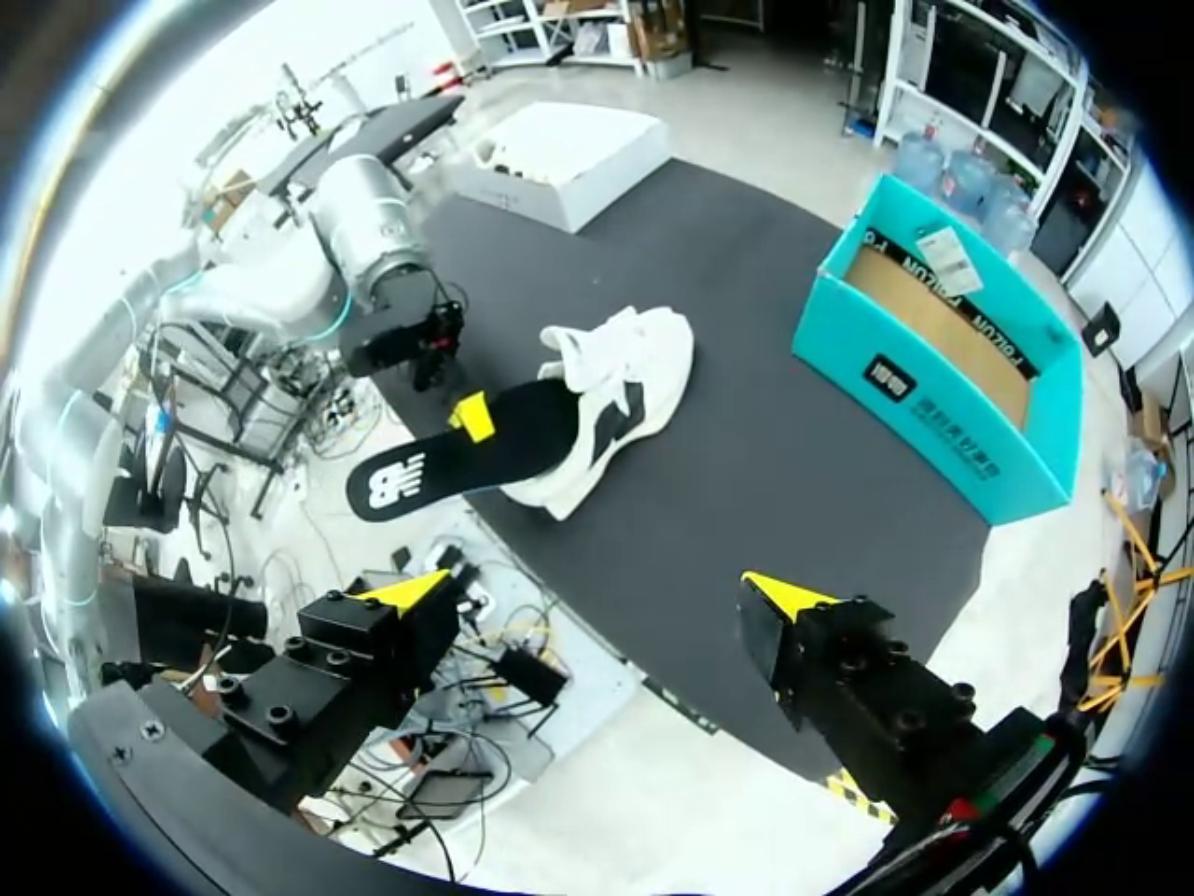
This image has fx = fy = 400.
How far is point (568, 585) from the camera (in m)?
0.431
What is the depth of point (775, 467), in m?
0.423
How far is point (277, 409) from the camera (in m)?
1.447
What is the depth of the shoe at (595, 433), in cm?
44.5
